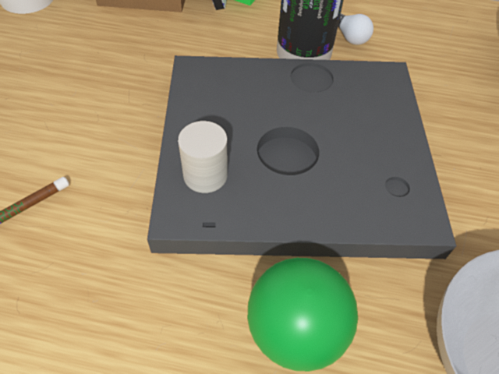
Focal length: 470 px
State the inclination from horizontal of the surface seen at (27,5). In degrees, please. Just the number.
83
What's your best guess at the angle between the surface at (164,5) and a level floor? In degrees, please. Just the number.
90
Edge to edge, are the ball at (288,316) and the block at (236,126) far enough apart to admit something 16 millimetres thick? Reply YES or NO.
YES
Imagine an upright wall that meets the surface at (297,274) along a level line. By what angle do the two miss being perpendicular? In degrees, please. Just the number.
23
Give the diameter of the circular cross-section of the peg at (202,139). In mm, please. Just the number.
33
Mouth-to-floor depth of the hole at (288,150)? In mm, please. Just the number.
13
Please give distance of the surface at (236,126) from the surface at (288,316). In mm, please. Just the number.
181
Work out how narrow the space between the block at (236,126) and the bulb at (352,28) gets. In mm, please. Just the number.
40
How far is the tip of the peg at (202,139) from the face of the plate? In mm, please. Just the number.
42
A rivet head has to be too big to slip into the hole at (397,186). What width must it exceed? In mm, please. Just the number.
19
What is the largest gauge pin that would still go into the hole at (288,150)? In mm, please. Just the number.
50
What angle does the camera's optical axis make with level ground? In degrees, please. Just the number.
55
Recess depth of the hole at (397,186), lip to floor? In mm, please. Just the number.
4
